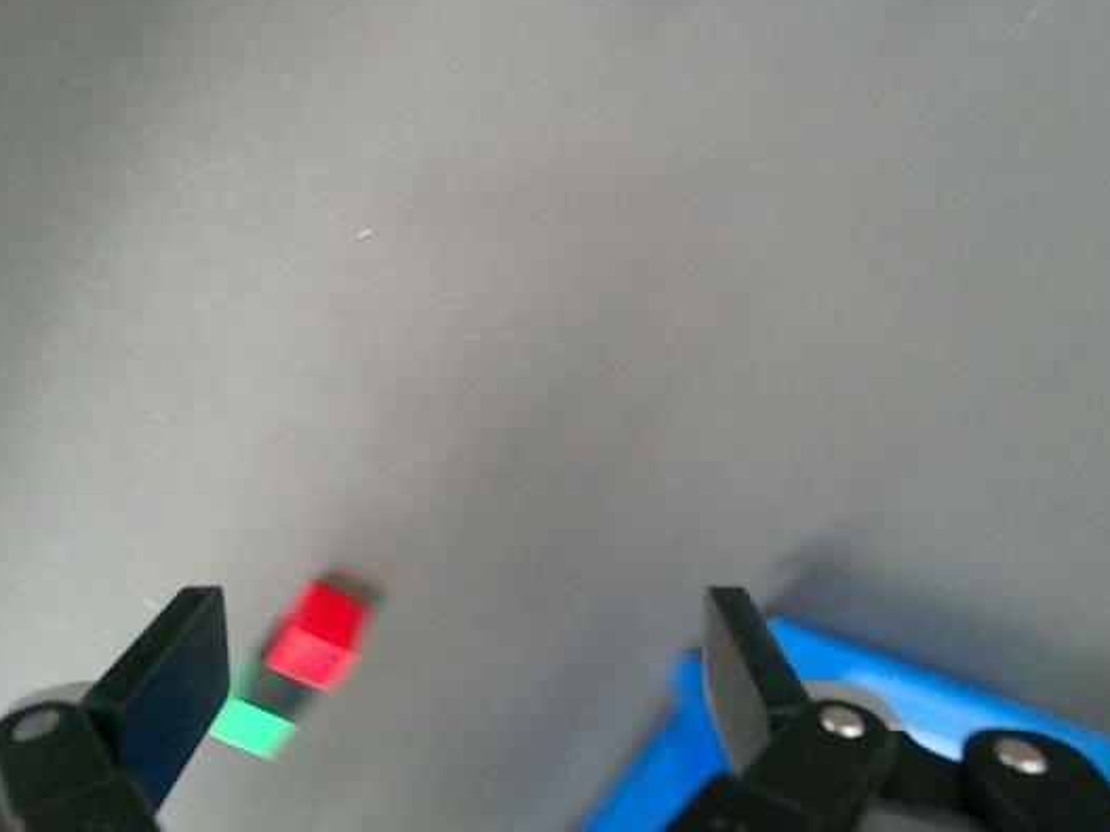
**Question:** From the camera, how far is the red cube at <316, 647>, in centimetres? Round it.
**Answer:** 43

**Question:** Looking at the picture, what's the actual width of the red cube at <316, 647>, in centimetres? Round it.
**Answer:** 4

